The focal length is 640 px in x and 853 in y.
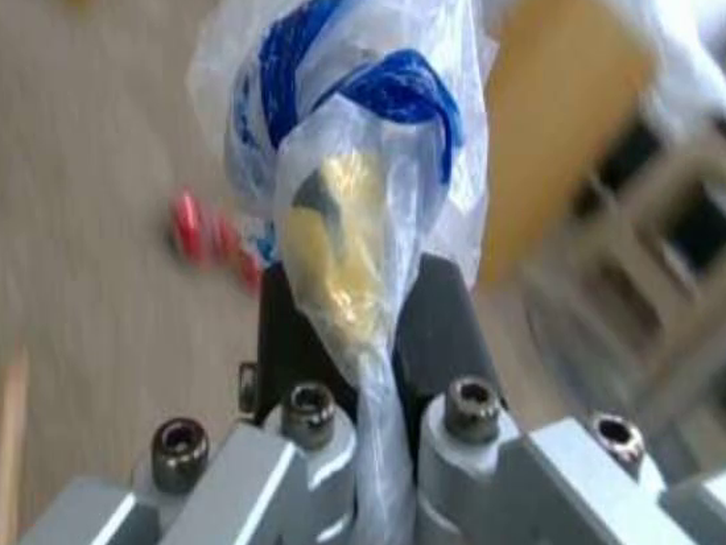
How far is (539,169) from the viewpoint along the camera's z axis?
1.173 m

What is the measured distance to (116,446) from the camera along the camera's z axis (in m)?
0.448

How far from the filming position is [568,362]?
131.4 cm

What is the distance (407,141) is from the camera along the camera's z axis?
12.1 cm

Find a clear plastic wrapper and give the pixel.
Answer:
(355, 103)

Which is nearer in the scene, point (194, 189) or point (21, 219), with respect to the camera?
point (21, 219)

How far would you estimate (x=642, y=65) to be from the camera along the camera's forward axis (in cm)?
110.1

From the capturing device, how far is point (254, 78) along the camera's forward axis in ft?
0.417

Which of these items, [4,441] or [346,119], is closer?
[346,119]

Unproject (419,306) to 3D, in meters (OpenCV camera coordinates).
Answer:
(0.010, 0.005, 0.120)

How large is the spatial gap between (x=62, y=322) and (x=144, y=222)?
0.159 meters

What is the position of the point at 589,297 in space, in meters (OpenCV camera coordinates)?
(0.604, 0.049, 1.817)

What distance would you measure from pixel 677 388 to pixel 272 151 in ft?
4.275

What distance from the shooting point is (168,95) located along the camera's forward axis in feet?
2.624

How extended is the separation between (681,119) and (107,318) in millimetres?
2173

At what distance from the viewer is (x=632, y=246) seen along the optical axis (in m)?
1.857

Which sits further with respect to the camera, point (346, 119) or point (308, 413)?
point (346, 119)

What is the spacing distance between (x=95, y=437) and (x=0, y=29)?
15.11 inches
